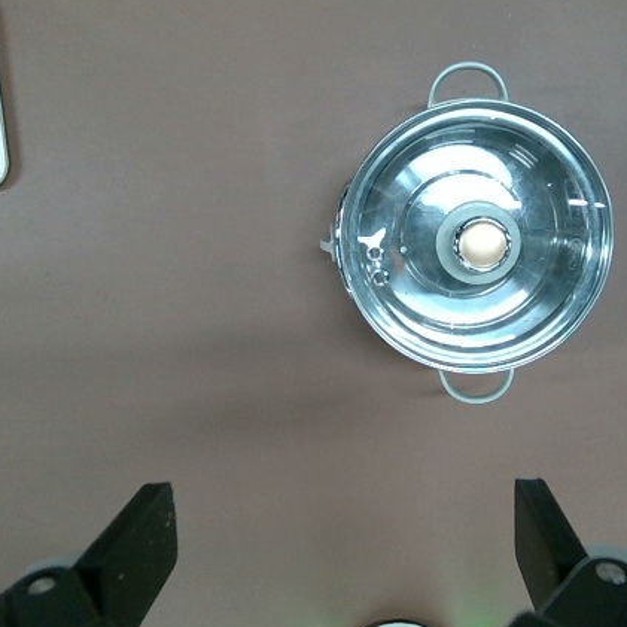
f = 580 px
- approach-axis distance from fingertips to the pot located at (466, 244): 30.1 cm
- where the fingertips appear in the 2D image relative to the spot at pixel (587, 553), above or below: above
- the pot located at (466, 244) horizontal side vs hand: right
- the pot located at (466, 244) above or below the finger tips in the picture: above
